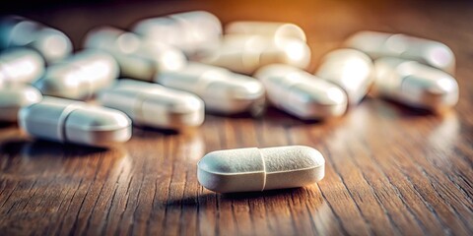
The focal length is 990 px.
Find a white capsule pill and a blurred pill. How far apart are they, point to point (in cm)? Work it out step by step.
White capsule pill: at (260, 168), depth ≈ 13.5 cm
Blurred pill: at (256, 53), depth ≈ 19.0 cm
Difference across the image ≈ 1.9 cm
Depth difference = 19.0 − 13.5 = 5.5 cm
Total distance = √(difference across the image² + depth difference²) = √(1.9² + 5.5²) = 5.8 cm
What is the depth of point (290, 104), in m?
0.17
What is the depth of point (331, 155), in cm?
15.3
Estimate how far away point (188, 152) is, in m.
0.15
